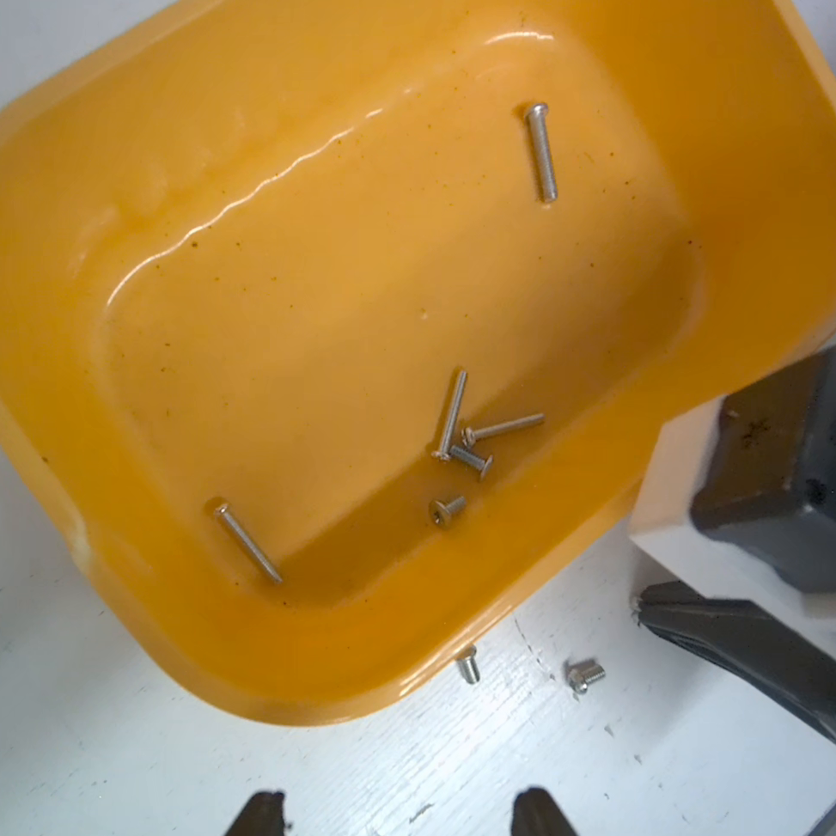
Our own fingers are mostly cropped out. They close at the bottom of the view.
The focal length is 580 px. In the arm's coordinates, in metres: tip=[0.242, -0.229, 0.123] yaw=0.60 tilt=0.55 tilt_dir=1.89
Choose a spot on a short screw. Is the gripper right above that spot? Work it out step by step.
Short screw: at (445, 509)
Going straight down, the gripper lands at: (373, 719)
Offset right in the image ≈ 0.033 m
Offset up in the image ≈ 0.050 m
Image right, in the arm's axes = (cos(yaw), sin(yaw)) = (cos(0.60), sin(0.60)) = (0.825, 0.565)
Image up, in the arm's axes = (-sin(yaw), cos(yaw)) = (-0.565, 0.825)
Move = offset right × image right + offset up × image up = 0.033 × (0.825, 0.565) + 0.050 × (-0.565, 0.825) = (-0.001, 0.060) m
Goal = tip + move = (0.242, -0.229) + (-0.001, 0.060) = (0.241, -0.169) m
Distance to move = √((-0.001)² + 0.060²) = 0.060 m
Lined up (within 0.02 m)? 0.060 ≥ 0.02, so no
